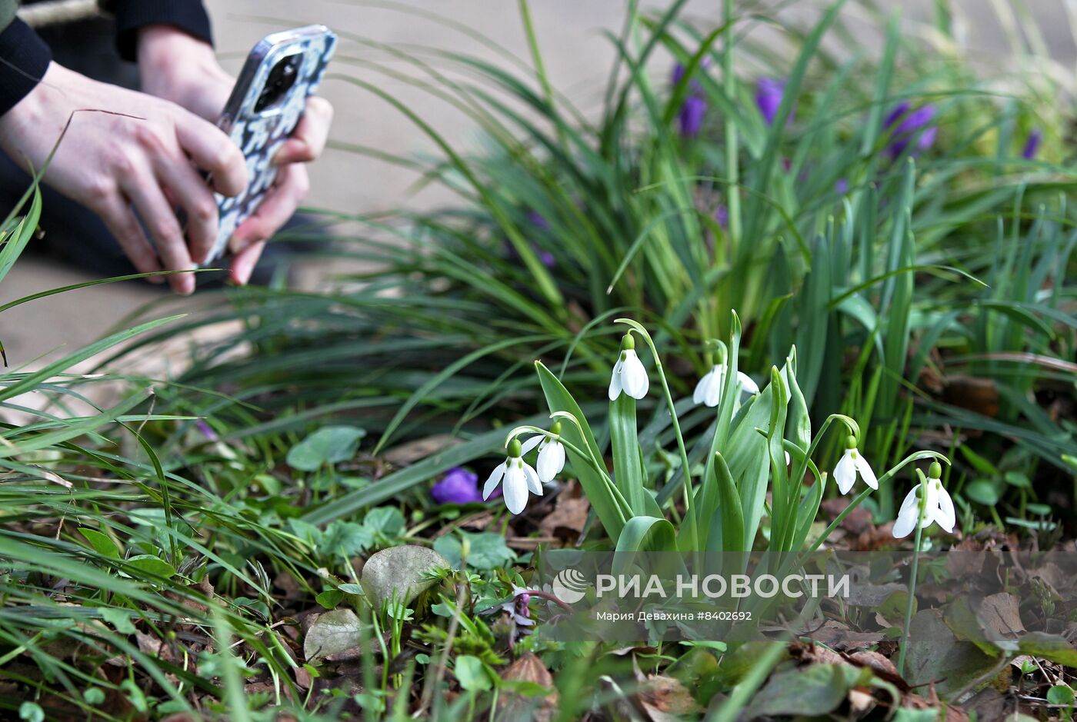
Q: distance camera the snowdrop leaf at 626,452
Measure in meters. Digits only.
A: 0.570
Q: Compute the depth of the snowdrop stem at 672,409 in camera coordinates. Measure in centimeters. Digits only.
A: 55.6
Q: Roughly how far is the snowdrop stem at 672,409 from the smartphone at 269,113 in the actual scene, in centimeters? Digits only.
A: 30.8
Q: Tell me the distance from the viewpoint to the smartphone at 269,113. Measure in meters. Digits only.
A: 0.714
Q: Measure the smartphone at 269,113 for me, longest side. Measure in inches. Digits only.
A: 5.7
